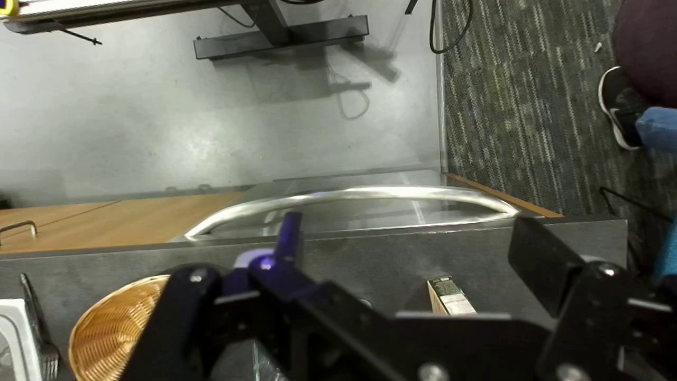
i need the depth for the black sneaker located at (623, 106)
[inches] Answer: Maybe 54.1 inches.
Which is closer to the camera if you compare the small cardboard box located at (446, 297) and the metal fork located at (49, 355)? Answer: The small cardboard box is the nearer one.
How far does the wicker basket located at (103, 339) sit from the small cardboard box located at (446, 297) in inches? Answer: The distance is about 19.3 inches.
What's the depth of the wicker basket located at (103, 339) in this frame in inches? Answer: About 22.2 inches.
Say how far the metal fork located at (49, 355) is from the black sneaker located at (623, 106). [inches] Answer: I'd say 68.2 inches.
